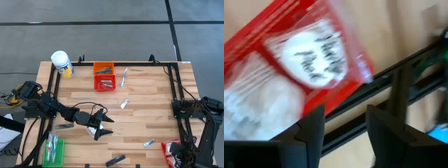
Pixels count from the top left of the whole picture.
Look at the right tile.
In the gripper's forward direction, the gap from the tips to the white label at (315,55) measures 5.5 cm.
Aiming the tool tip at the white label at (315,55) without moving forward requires 2.7 cm to the left and 3.0 cm up.
